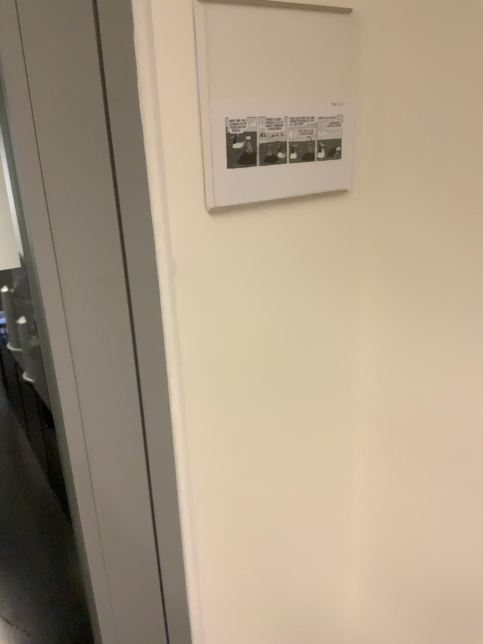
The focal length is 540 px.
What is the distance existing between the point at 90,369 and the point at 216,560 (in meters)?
0.37

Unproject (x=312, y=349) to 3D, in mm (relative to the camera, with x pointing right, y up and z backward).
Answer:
(103, -50, -774)

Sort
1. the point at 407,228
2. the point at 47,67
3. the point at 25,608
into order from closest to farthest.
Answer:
the point at 47,67 → the point at 407,228 → the point at 25,608

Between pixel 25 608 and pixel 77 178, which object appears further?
pixel 25 608

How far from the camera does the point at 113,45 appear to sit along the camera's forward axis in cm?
53

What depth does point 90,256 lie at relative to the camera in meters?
0.58

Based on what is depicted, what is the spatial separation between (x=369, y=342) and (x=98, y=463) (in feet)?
1.37

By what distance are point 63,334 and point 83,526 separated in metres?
0.26

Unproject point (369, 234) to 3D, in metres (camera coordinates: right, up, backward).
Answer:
(0.18, 0.11, -0.75)

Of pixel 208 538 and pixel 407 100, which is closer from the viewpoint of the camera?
pixel 407 100

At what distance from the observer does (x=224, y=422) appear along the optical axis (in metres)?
0.72

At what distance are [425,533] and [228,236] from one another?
52 centimetres

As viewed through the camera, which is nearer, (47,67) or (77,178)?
(47,67)

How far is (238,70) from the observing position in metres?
0.59

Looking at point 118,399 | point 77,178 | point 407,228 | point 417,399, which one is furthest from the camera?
point 417,399

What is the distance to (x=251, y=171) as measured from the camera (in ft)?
2.08

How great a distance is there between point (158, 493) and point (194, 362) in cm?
20

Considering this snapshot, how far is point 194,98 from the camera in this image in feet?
1.86

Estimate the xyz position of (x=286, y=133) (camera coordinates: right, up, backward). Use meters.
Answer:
(0.06, 0.22, -0.64)

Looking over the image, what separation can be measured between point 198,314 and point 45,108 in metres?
0.27

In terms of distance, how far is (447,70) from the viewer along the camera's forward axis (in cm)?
60

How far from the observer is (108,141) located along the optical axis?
0.55 m

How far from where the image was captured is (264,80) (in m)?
0.61
